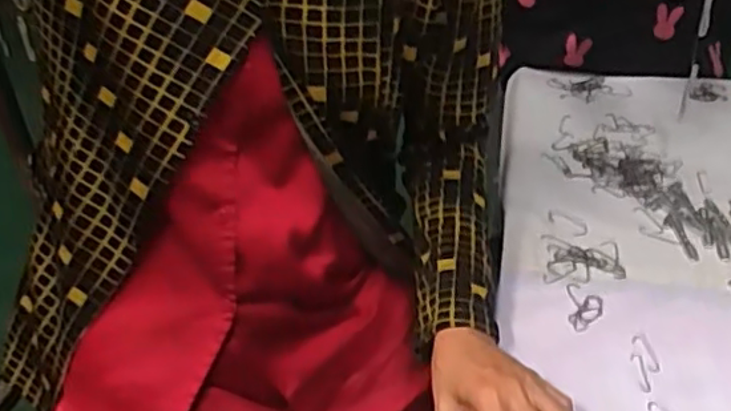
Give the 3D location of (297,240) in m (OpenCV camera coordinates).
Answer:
(-0.056, 0.029, 0.648)

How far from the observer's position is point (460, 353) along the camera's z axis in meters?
0.573

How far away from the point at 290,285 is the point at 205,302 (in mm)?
74

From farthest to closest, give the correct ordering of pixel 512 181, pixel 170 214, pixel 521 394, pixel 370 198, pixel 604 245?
pixel 512 181, pixel 604 245, pixel 370 198, pixel 170 214, pixel 521 394

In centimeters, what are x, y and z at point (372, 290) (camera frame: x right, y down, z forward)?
(0.9, 8.5, 76.2)

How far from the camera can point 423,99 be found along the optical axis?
0.677 metres

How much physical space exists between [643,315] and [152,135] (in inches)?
17.06

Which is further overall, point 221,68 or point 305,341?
point 305,341

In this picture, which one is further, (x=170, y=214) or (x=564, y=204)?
(x=564, y=204)

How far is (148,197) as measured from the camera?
58.5 centimetres

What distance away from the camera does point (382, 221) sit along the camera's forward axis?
2.264 feet

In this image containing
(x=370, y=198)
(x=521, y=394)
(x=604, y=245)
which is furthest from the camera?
(x=604, y=245)

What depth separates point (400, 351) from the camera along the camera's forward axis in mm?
738

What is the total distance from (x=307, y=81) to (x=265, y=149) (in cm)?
6.8

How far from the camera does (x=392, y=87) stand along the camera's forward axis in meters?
0.632

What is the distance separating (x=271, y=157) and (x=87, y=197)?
14.2cm

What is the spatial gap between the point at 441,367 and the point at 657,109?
1.786ft

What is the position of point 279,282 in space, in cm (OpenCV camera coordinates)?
(-7.0, 6.5, 64.8)

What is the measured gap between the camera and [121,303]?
2.032 ft

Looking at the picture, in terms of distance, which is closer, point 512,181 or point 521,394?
point 521,394

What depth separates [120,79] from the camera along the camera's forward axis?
567mm

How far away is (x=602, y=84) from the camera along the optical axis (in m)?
1.005

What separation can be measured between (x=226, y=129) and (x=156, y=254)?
113 mm
